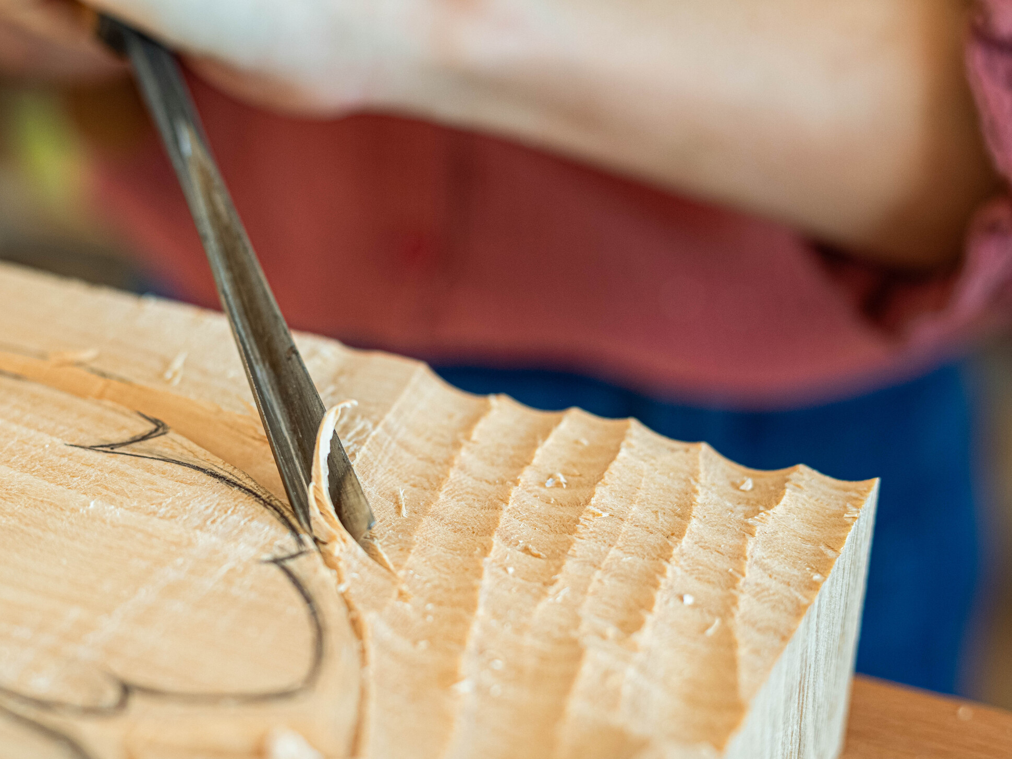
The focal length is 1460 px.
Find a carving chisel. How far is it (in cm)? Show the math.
Location: (243, 290)
Endpoints: (106, 16), (353, 536)
Size in the image = sqrt((353 - 106)**2 + (536 - 16)**2) = 576 px
Physical size ~ 11.0 cm
Depth = focal length * physical size / size in the image = 1460 * 11.0 / 576 = 27.9 cm
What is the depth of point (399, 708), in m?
0.216
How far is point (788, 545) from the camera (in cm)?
24.1
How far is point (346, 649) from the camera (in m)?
0.224
